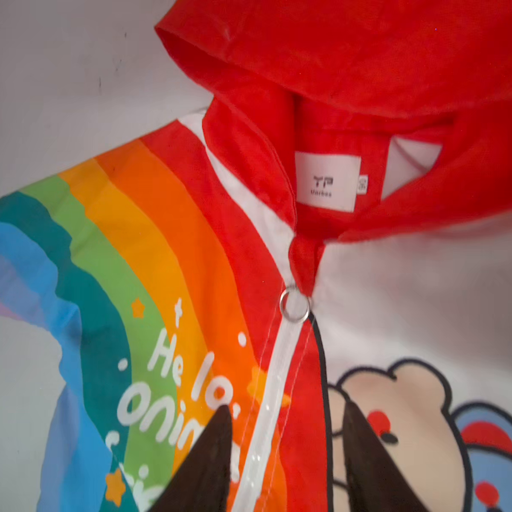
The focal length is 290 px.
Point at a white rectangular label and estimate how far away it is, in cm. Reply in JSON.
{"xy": [327, 173], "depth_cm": 18.5}
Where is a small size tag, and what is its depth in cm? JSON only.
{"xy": [364, 176], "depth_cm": 17.5}
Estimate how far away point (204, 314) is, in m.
0.205
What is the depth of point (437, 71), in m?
0.139
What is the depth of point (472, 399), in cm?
14.4
